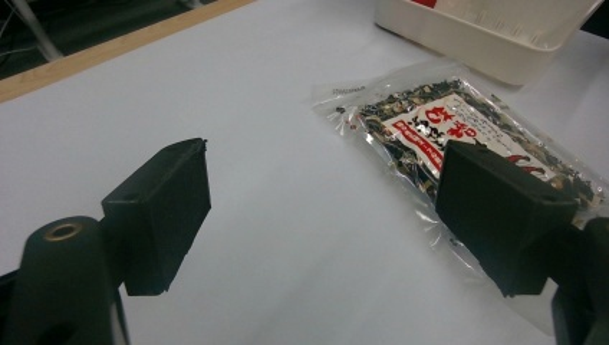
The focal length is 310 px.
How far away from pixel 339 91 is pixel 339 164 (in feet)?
0.337

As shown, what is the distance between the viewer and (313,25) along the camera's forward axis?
0.428 m

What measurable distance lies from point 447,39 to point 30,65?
70.47 inches

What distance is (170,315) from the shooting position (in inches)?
7.78

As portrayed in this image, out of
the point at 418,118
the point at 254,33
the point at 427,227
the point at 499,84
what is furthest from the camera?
the point at 254,33

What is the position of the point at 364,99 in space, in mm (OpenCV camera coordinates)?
(61, -74, 318)

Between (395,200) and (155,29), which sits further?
(155,29)

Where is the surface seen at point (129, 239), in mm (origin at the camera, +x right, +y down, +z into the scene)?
(-39, 15, 69)

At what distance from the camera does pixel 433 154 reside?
267mm

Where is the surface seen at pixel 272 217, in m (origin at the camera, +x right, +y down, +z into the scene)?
(-0.025, 0.035, 0.242)

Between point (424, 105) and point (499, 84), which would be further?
point (499, 84)

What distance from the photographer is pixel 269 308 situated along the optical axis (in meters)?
0.203

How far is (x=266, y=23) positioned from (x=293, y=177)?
10.39 inches

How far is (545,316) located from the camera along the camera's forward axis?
0.677 ft

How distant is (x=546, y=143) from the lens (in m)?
0.291

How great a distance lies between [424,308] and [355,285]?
4.8 centimetres

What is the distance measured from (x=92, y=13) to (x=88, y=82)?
6.116ft

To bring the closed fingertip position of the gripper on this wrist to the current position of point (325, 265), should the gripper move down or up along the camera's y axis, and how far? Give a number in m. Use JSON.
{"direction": "down", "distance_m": 0.070}

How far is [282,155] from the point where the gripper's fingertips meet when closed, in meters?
0.176

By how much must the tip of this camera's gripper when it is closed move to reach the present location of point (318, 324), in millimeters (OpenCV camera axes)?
(4, 102, 91)

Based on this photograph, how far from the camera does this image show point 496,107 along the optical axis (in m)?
0.319

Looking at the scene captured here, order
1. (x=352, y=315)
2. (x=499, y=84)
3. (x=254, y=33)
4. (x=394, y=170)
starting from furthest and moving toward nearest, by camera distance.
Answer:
(x=254, y=33) → (x=499, y=84) → (x=394, y=170) → (x=352, y=315)

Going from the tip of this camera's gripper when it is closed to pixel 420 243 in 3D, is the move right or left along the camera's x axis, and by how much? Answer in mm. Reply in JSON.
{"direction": "right", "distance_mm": 83}

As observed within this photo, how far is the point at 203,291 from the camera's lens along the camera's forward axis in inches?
8.18

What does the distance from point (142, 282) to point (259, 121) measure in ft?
0.807

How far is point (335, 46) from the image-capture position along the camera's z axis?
0.397m
